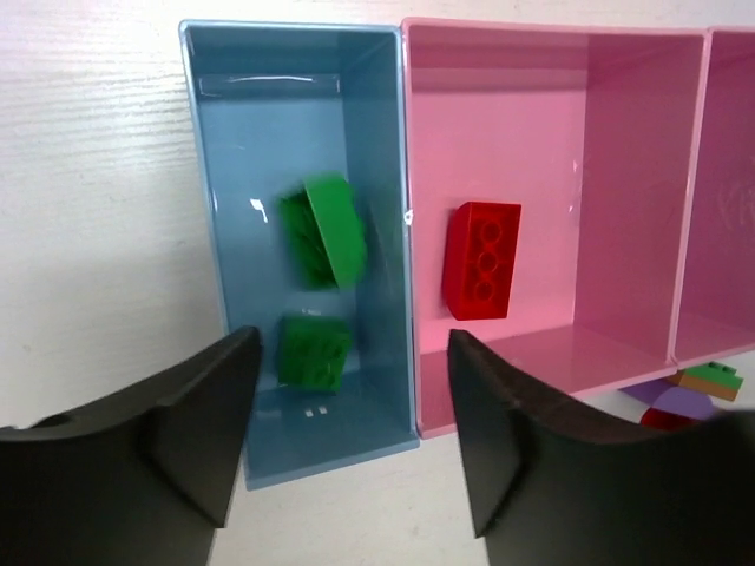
**Question:** To slide the red lego at (484, 229) horizontally in the image until it touches the green lego at (315, 342), which way does the red lego at (484, 229) move, left or right?
A) right
B) left
**Answer:** B

**Question:** Which sits closer to the frame's right border: the red lego at (484, 229) or the green lego at (315, 342)?
A) the green lego
B) the red lego
**Answer:** B

